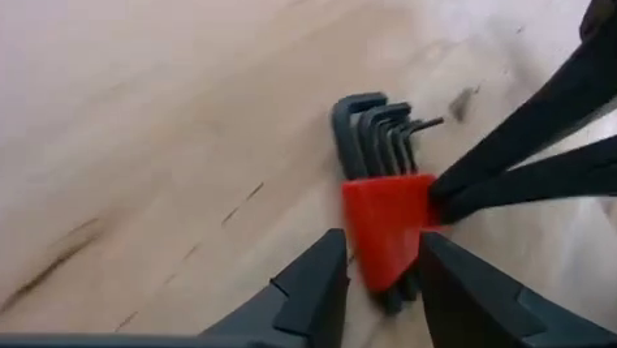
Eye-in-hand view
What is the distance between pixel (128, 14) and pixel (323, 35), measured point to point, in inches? Close to 2.1 in.
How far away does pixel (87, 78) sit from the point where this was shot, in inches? 3.7 in from the camera.
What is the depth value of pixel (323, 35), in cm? Pixel (323, 35) sits about 12.9 cm away.
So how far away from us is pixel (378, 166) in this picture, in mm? Its depth is about 124 mm.
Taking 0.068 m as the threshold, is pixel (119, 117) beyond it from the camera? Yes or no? yes
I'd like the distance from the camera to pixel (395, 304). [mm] Approximately 117 mm.
